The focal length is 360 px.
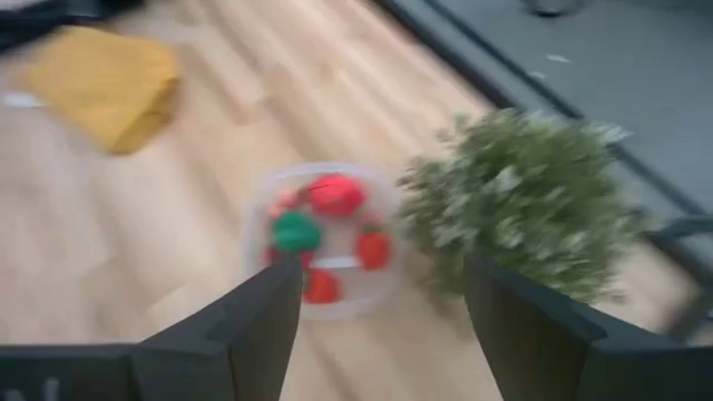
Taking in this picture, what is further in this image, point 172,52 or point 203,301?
point 172,52

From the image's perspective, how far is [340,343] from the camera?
1.256 feet

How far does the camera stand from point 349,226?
439mm

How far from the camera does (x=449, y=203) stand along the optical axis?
268 mm

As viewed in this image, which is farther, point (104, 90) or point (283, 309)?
point (104, 90)

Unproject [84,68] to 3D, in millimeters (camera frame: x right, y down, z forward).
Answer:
(-388, -194, 517)

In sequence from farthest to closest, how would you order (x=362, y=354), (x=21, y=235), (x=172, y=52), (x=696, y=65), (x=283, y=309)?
(x=696, y=65) > (x=172, y=52) > (x=21, y=235) > (x=362, y=354) > (x=283, y=309)

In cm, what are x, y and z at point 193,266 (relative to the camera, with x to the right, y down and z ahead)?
(-18.5, 7.3, 41.4)

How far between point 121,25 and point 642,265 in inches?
32.41

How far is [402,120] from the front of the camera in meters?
0.515

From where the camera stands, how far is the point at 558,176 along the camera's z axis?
247 mm

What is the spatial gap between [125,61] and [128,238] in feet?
0.866

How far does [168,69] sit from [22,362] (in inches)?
22.18

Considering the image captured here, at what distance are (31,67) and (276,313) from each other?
65.6 centimetres

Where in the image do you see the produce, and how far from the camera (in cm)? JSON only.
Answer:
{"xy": [333, 195], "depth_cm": 40.5}

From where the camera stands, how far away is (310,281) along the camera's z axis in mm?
371

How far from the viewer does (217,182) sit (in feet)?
1.521

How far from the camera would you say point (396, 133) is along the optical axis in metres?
0.506
